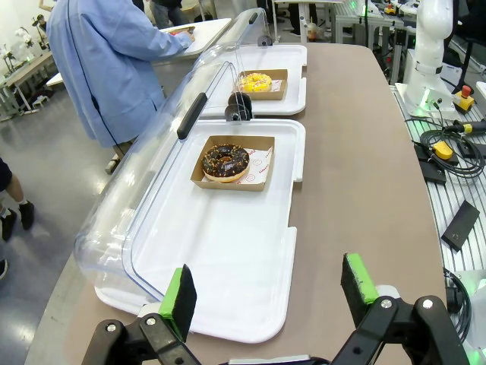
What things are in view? Donuts, boxes, trays, clear cover, table, robot arm, cables, people
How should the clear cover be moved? Gently, by its black handle
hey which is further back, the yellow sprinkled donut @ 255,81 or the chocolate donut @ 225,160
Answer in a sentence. The more distant is the yellow sprinkled donut.
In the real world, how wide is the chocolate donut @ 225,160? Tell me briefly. Approximately 92 millimetres.
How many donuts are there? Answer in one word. Two
